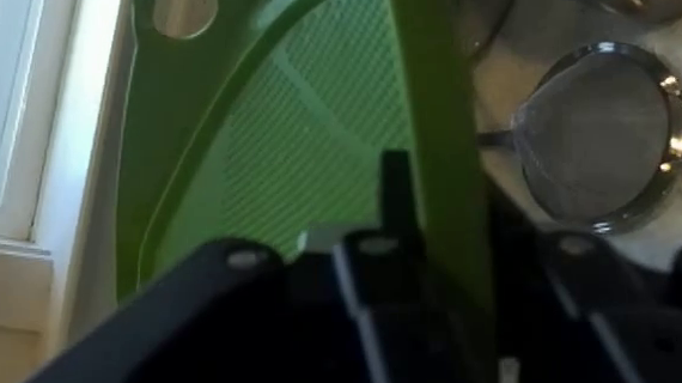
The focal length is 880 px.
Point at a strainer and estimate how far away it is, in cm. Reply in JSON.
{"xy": [596, 139], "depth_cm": 42.7}
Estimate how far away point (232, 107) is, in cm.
27.7
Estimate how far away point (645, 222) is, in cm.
42.2
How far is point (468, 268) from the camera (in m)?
0.137
